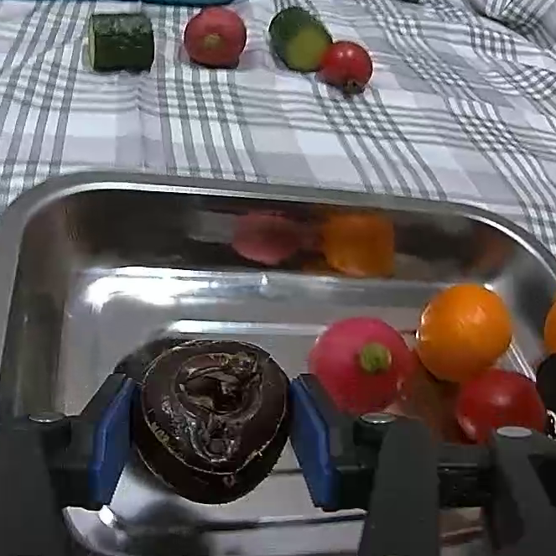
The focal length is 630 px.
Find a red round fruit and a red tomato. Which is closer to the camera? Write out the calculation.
Red round fruit: at (360, 361), depth: about 20.6 cm
Red tomato: at (215, 34), depth: about 37.5 cm
Compare the depths: 20.6 < 37.5
Answer: red round fruit
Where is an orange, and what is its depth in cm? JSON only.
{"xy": [467, 323], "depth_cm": 23.2}
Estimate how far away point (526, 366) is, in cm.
25.8
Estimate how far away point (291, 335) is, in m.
0.260
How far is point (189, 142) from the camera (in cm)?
32.1
